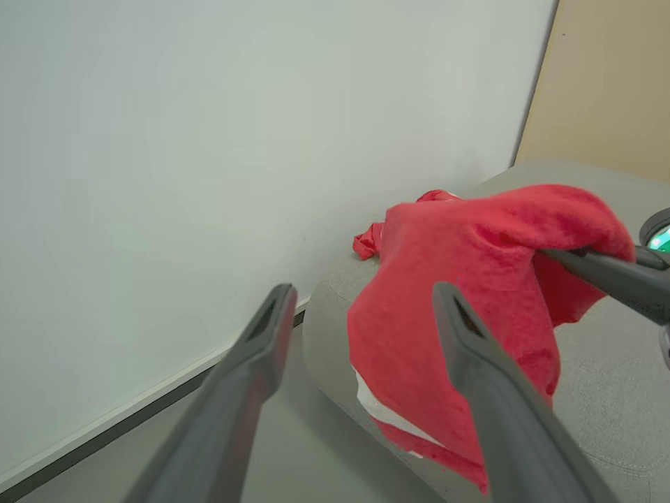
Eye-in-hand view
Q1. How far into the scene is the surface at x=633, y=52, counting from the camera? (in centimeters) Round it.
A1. 116cm

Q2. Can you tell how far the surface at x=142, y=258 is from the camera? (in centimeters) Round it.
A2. 60cm

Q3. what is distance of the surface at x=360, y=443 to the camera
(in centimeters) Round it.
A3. 67cm

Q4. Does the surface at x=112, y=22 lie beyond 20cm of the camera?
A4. yes

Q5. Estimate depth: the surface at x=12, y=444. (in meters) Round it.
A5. 0.55m

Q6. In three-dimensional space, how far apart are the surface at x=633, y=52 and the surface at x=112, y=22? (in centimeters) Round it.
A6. 161cm

